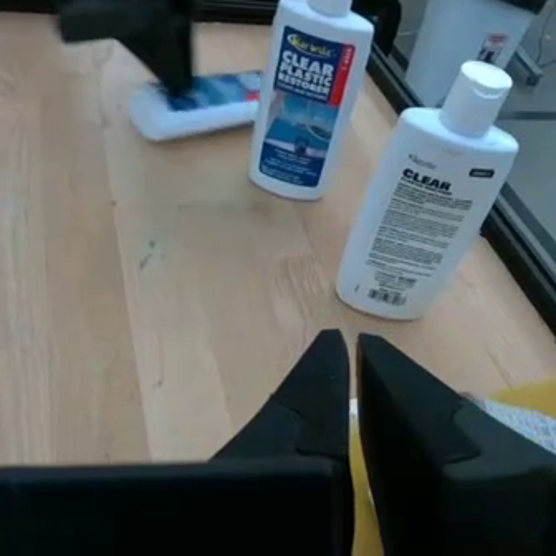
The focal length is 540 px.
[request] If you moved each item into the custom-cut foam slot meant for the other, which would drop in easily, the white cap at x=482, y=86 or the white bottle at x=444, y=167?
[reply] the white cap
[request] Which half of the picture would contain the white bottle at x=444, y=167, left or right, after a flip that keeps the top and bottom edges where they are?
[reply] left
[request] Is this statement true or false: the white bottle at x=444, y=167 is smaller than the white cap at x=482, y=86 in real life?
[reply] false
